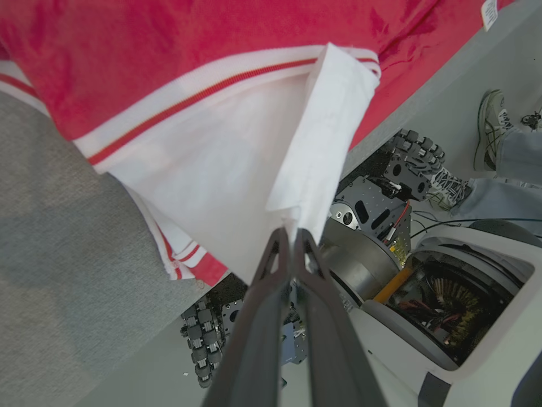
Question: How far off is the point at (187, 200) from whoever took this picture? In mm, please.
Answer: About 167 mm.

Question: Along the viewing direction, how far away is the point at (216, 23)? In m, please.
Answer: About 0.16 m.

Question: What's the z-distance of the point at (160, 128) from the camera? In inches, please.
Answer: About 6 in.

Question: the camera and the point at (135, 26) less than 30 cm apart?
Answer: Yep.

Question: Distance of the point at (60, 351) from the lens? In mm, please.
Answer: About 193 mm.

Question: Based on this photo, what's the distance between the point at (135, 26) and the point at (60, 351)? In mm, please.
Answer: About 206 mm.

